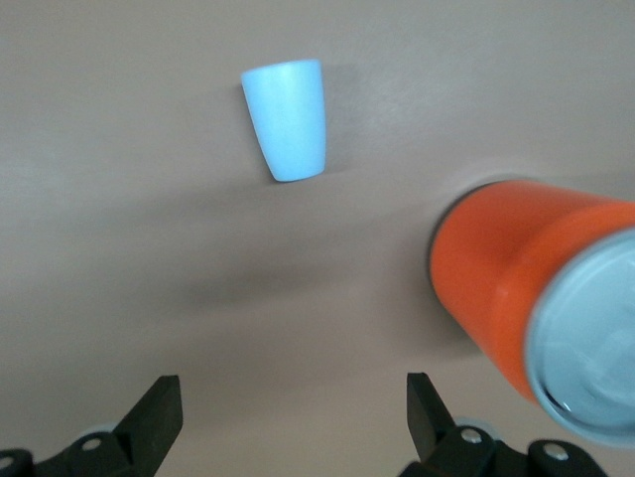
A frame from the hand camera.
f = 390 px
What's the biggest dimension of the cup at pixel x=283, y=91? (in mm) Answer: approximately 107 millimeters
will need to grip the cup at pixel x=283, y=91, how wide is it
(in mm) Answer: approximately 69 millimeters
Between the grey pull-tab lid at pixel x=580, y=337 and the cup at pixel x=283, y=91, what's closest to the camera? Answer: the grey pull-tab lid
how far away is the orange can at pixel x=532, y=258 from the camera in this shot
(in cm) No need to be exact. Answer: approximately 28 centimeters
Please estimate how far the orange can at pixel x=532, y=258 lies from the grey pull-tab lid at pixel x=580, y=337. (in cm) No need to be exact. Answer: approximately 6 centimeters
